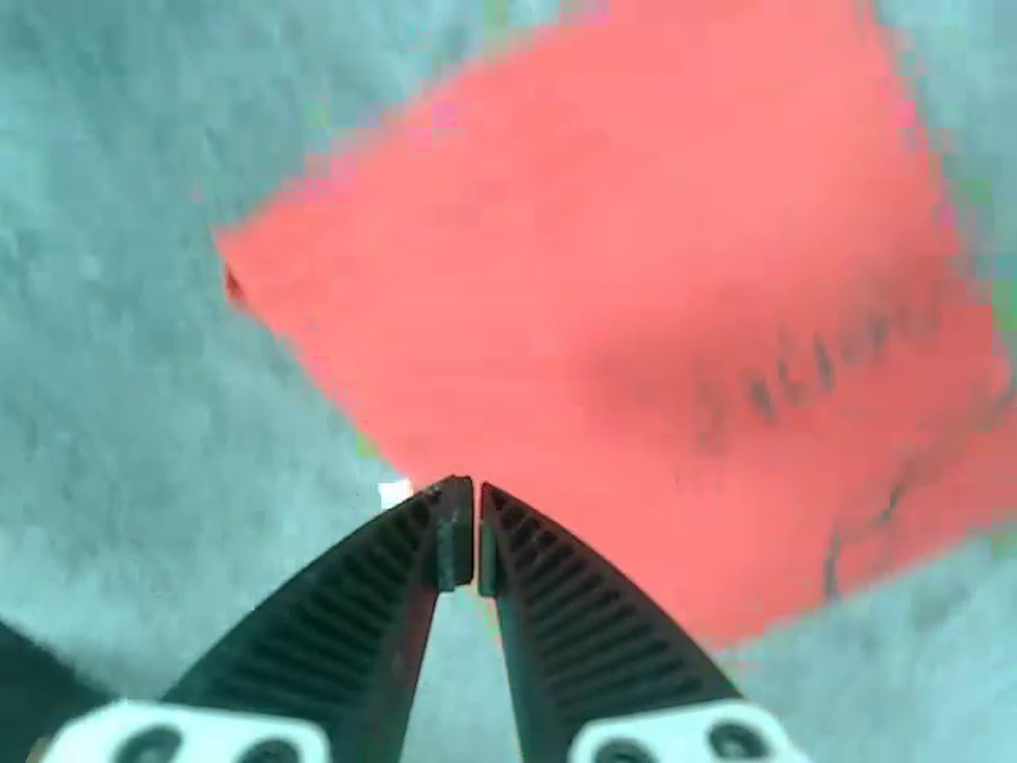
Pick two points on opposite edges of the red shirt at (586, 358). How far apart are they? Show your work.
True size ≈ 16.4 cm
Edges: (381, 454), (944, 194)
Size in pixels = sqrt((944 - 381)^2 + (454 - 194)^2) = 620 px
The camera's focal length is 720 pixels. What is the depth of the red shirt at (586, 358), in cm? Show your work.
Distance from the camera = focal length * true size / size in pixels = 720 * 16.4 / 620 = 19.0 cm
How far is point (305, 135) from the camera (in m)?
0.173
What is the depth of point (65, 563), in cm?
23.8
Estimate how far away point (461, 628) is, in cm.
24.8
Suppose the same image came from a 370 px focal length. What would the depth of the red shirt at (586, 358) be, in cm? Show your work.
Distance from the camera = focal length * true size / size in pixels = 370 * 16.4 / 620 = 9.8 cm
